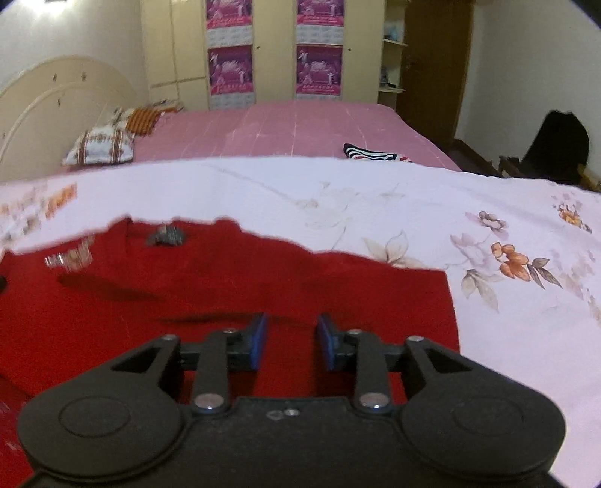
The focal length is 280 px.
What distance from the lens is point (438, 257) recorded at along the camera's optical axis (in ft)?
0.76

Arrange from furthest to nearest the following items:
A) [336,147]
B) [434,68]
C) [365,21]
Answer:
1. [434,68]
2. [365,21]
3. [336,147]

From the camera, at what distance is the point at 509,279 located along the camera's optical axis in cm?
20.9

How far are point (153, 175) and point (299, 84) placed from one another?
2.21 meters

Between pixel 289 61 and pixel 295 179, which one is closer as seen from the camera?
pixel 295 179

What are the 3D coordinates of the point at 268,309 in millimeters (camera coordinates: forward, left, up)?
(168, 16, -34)

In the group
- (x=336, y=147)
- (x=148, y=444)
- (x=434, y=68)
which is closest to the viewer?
(x=148, y=444)

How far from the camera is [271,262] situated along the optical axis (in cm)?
19.9

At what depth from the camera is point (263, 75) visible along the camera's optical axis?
201.9 centimetres

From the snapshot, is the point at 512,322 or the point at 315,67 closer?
the point at 512,322

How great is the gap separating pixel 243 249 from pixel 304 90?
93.81 inches

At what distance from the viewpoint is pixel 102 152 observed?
1.03 metres

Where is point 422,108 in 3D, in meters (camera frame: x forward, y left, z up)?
(2.551, -1.425, 1.626)

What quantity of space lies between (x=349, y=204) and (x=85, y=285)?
26.1 centimetres

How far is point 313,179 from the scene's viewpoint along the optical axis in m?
0.33

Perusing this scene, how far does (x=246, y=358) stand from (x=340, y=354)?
1.32 inches

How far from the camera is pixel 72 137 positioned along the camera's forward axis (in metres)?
1.12

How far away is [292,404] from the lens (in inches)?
2.21

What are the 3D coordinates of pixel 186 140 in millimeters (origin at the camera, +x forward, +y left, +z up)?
(1284, 556, 589)

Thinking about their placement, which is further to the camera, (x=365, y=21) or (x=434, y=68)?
(x=434, y=68)

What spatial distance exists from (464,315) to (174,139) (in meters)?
1.55

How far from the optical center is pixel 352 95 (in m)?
2.15

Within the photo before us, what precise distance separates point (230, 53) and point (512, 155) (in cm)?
270.4
